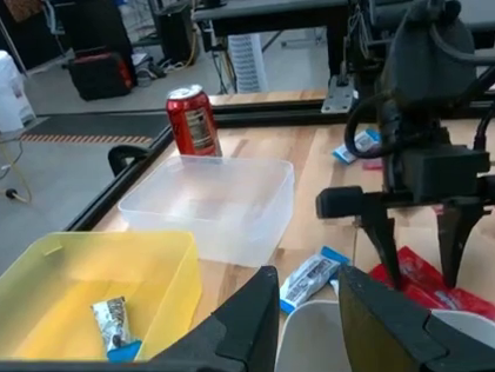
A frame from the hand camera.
Once the photo is flipped left to right, which side of the frame holds the shallow yellow plastic bin at (29, 321), right or left?
=> Right
Suppose the lens faces north horizontally: is the red candy packet at (425, 287) more to the west or east of the image centre?
=> East
